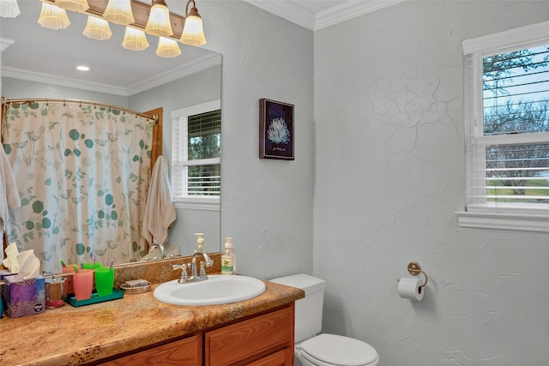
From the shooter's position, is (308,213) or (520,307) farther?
(308,213)

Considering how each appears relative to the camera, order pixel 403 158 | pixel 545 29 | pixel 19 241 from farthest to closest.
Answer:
pixel 403 158 → pixel 545 29 → pixel 19 241

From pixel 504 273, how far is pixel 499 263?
0.18 ft

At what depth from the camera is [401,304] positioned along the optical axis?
7.91 ft

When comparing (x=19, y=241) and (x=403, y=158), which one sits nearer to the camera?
(x=19, y=241)

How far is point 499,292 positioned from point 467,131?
33.7 inches

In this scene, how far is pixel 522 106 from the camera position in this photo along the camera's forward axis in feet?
6.73

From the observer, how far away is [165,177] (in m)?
2.07

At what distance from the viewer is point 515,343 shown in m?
2.00

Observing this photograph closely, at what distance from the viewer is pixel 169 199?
2082mm

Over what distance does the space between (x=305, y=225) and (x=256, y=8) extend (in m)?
1.45

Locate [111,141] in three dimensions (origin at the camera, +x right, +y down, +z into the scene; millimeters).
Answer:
(-757, -196, 1877)

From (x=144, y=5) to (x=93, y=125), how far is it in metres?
0.65

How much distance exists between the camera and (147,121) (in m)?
2.00

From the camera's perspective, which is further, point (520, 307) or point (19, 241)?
point (520, 307)

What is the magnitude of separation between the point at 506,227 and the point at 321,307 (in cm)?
115

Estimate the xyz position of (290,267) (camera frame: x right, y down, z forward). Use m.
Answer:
(0.11, 0.57, 2.69)

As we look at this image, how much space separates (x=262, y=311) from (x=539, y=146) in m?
1.58

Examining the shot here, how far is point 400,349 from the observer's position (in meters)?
2.42

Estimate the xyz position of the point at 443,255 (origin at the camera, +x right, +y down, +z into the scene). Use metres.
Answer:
(0.94, 0.41, 2.25)

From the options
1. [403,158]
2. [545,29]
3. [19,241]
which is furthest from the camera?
[403,158]

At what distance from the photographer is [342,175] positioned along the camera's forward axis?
106 inches

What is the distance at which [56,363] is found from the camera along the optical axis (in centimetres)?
111
